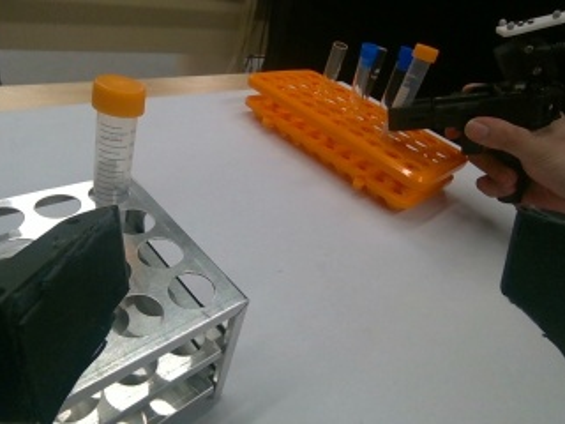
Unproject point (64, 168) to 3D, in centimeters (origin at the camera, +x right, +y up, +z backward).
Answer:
(-17.8, 3.5, -30.7)

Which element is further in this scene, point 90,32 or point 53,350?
point 90,32

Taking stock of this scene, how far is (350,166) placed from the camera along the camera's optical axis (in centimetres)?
39.3

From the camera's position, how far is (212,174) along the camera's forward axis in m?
0.36

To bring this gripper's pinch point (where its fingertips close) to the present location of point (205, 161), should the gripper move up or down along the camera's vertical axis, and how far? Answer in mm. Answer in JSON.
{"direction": "up", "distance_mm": 51}

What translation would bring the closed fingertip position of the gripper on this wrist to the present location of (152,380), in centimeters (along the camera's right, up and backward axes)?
(-5.7, -6.3, -3.4)

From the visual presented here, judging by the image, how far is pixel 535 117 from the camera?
1.040ft

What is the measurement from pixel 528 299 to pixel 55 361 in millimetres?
95

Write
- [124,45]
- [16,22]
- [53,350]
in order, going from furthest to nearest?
[124,45] → [16,22] → [53,350]

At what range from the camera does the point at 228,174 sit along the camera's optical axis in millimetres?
363

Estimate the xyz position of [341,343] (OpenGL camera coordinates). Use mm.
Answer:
(37, -83, -243)

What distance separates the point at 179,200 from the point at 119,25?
1491 millimetres

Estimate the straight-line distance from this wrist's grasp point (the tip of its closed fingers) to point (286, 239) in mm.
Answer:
198

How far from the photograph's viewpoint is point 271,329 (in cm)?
23.7

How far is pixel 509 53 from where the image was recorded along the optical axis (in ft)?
1.05

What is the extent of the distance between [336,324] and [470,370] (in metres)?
0.09

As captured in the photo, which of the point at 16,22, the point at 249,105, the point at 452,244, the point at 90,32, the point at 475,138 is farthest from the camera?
the point at 90,32

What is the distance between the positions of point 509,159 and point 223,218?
0.866ft

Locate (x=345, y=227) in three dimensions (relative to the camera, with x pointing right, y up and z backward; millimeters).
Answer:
(56, -13, -343)

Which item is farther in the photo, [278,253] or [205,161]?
[205,161]

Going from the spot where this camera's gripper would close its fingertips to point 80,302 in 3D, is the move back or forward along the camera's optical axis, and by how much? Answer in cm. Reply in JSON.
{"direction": "back", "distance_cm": 4.1}

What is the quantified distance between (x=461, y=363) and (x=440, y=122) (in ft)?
0.69

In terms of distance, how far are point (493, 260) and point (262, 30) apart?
1768mm

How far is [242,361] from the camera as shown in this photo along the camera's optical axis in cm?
21.5

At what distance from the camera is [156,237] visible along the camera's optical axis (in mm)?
169

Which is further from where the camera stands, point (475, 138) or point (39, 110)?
point (39, 110)

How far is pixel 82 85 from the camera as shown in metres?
0.47
